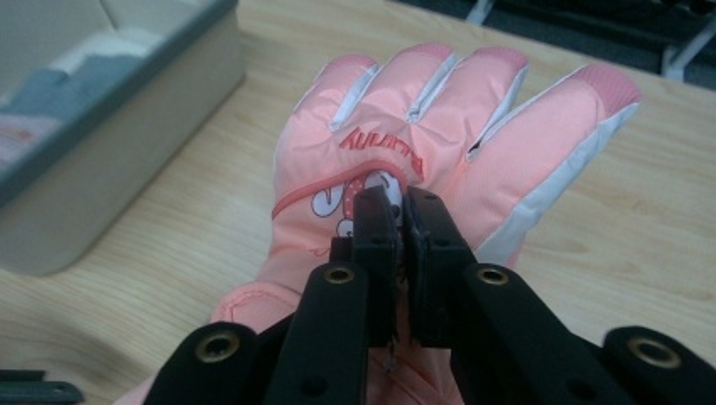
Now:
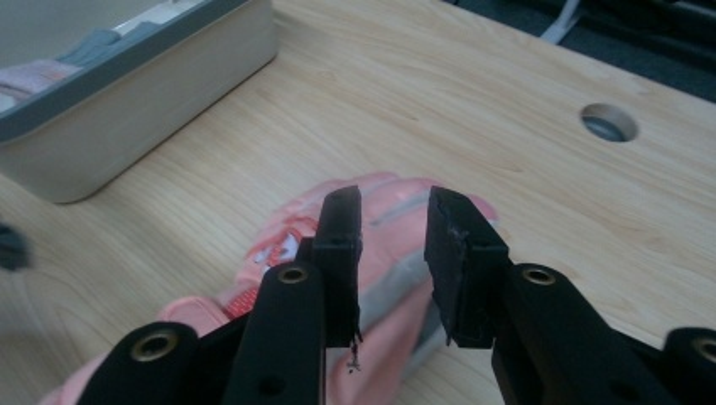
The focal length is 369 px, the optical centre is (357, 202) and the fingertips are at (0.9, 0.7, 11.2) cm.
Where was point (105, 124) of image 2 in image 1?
[90, 177]
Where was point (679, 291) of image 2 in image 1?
[670, 246]
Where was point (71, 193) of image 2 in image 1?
[57, 260]
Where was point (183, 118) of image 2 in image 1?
[165, 156]
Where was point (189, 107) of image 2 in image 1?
[171, 143]
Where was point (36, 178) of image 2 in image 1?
[17, 252]
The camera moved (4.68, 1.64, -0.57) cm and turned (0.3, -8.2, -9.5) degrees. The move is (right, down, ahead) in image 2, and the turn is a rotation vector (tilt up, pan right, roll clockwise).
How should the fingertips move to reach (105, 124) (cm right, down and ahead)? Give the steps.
Same point in image 1: (90, 177)
Lens distortion: small
Without the rotation = (90, 177) rotated by (-0.3, 8.2, 9.5) degrees = (170, 145)
Shift in x = 170 - 105 = 65 px
Pixels from centre = 170 - 357 = -187 px
Depth = (focal length * move right - pixels from centre * move ahead) / shift = (369 * 4.68 - (-187) * (-0.57)) / 65 = (1726.92 - 106.59) / 65 = 1620.33 / 65 = 24.9 cm
Right of the camera ~ -17.2 cm
Down from the camera ~ -5.3 cm
Offset = (right, down, depth) - fingertips = (-17.2, -5.3, 24.9) - (0.9, 0.7, 11.2) = (-18.1, -6.0, 13.7) cm
Between the fingers? no
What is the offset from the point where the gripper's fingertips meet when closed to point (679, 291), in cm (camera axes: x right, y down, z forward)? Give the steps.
Same point in image 1: (670, 246)
Lens distortion: small
Without the rotation = (670, 246) rotated by (-0.3, 8.2, 9.5) degrees = (760, 318)
Shift in x = 760 - 679 = 81 px
Pixels from centre = 760 - 357 = 403 px
Depth = (focal length * move right - pixels from centre * move ahead) / shift = (369 * 4.68 - 403 * (-0.57)) / 81 = (1726.92 - (-229.71)) / 81 = 1956.63 / 81 = 24.2 cm
Right of the camera ~ 21.4 cm
Down from the camera ~ 5.9 cm
Offset = (right, down, depth) - fingertips = (21.4, 5.9, 24.2) - (0.9, 0.7, 11.2) = (20.5, 5.2, 13.0) cm
Between the fingers? no
